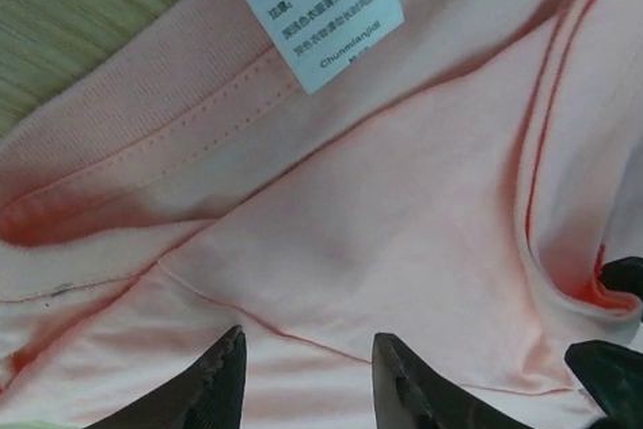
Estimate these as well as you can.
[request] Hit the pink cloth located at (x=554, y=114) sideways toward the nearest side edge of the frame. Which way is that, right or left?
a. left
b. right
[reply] b
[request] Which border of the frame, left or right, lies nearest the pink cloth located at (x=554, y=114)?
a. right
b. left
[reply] a
